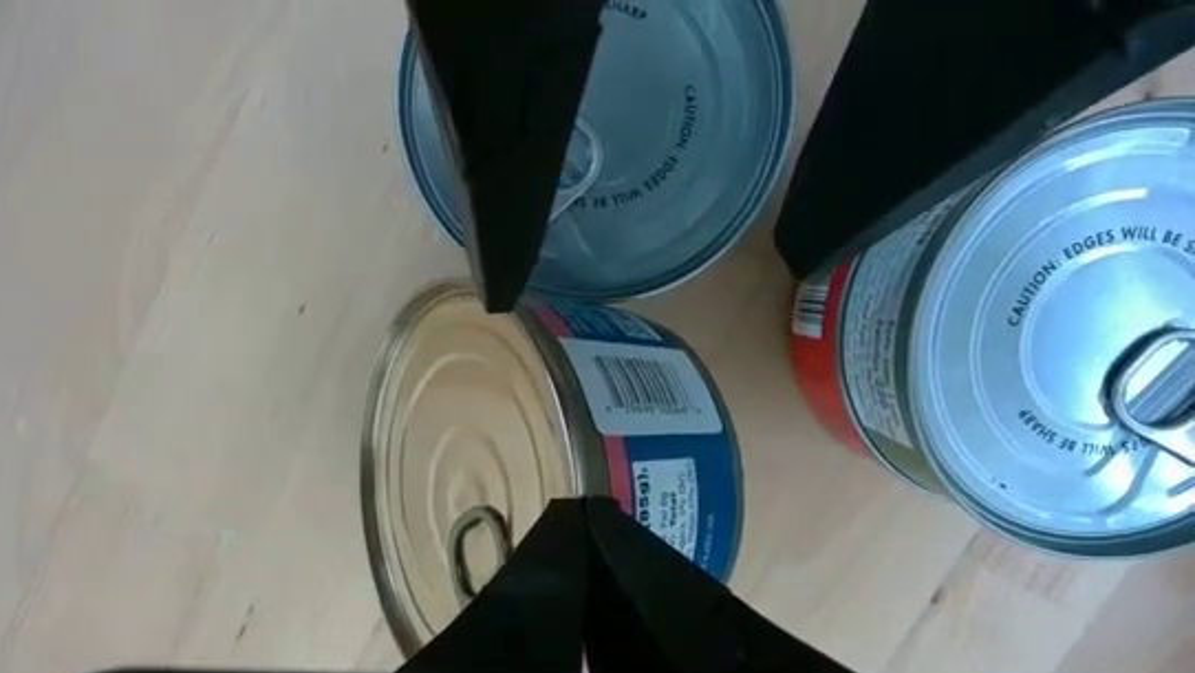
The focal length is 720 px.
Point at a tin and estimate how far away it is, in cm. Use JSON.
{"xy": [541, 404], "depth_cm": 11.8}
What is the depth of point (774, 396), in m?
0.20
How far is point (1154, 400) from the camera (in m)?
0.14
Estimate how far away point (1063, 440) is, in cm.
14.0
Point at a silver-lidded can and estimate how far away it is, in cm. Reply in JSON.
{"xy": [1015, 365], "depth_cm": 13.7}
